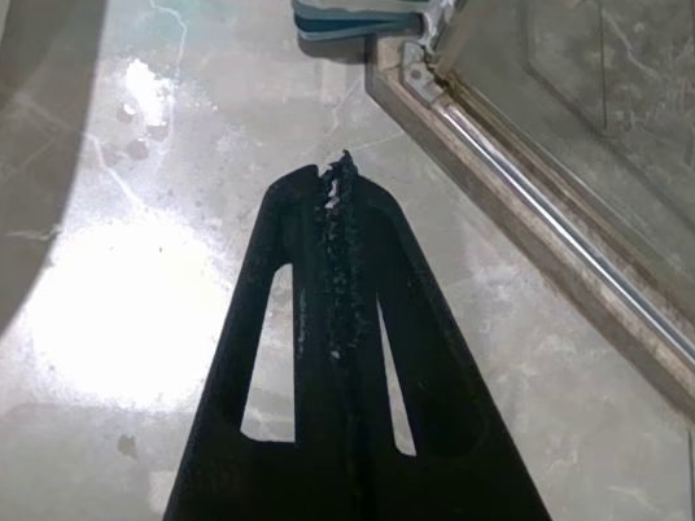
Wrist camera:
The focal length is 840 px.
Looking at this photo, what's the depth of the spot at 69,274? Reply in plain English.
The camera is separated from the spot at 69,274 by 659 millimeters.
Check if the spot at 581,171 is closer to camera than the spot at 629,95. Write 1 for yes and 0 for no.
0
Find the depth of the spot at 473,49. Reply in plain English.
Along the camera's viewing axis, the spot at 473,49 is 592 millimeters out.
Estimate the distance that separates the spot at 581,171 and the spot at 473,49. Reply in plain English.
The 3D distance between the spot at 581,171 and the spot at 473,49 comes to 113 millimeters.
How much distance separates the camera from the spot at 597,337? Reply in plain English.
From where the picture was taken, the spot at 597,337 is about 681 millimeters away.
